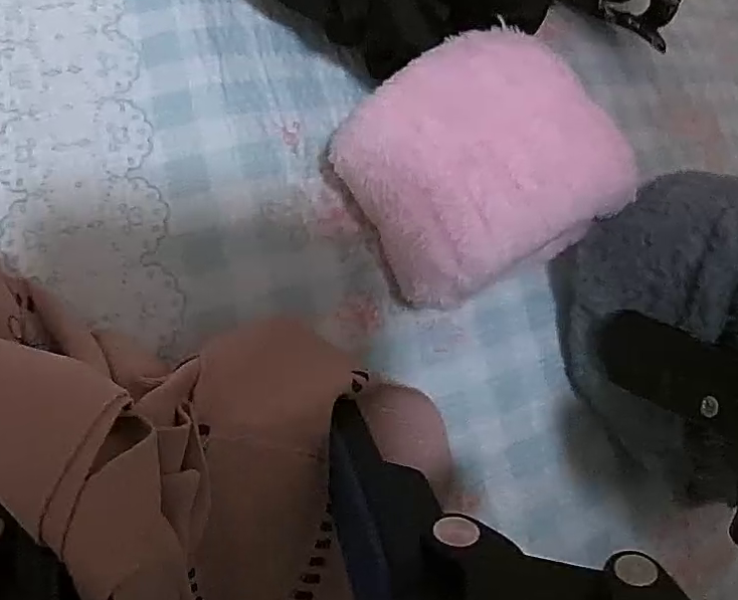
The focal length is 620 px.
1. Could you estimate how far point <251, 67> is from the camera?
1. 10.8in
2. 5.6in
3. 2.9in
2
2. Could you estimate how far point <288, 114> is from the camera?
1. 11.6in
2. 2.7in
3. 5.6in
3
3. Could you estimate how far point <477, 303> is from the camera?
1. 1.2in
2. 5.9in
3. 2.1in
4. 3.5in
2
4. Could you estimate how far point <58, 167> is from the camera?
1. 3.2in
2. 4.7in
2
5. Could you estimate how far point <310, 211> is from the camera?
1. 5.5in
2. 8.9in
1
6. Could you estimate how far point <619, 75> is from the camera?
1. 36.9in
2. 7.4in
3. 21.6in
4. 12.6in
2
